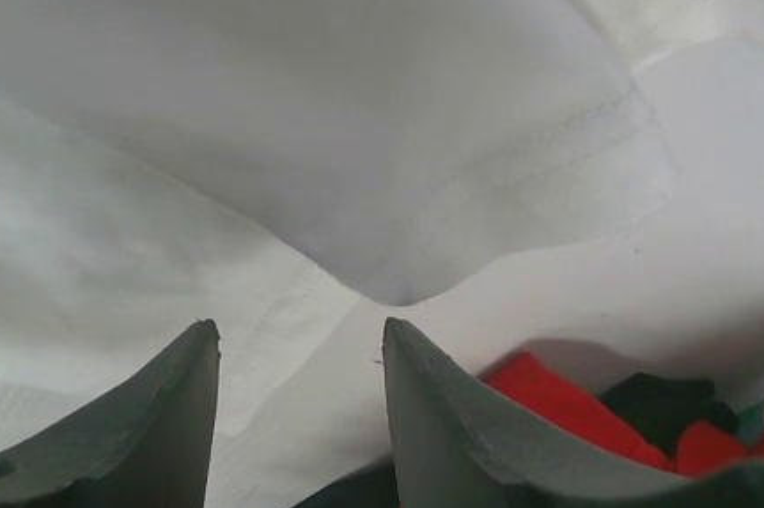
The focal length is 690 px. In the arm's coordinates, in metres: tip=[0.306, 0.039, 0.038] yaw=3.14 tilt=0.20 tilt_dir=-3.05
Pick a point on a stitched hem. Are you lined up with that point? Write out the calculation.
Stitched hem: pixel (571, 167)
Going straight down, the gripper lands at: (278, 252)
Gap right in the picture: about 0.065 m
Gap up in the picture: about 0.020 m
Picture right, in the arm's axes = (cos(yaw), sin(yaw)) = (cos(3.14), sin(3.14)) = (-1.000, 0.002)
Picture up, in the arm's axes = (-sin(yaw), cos(yaw)) = (-0.002, -1.000)
Move = gap right * picture right + gap up * picture up = 0.065 * (-1.000, 0.002) + 0.020 * (-0.002, -1.000) = (-0.065, -0.020) m
Target = tip + move = (0.306, 0.039) + (-0.065, -0.020) = (0.241, 0.019) m
Distance to move = sqrt((-0.065)^2 + (-0.020)^2) = 0.068 m
Lined up (within 0.02 m)? 0.068 >= 0.02, so no
